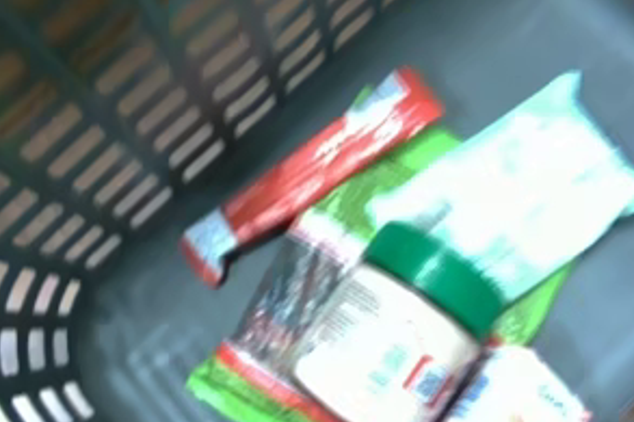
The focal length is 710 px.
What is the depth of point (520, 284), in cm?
34.1
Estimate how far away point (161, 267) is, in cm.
38.0
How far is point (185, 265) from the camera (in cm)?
37.9
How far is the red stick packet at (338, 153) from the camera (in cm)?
37.2
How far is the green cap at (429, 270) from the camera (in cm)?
29.9
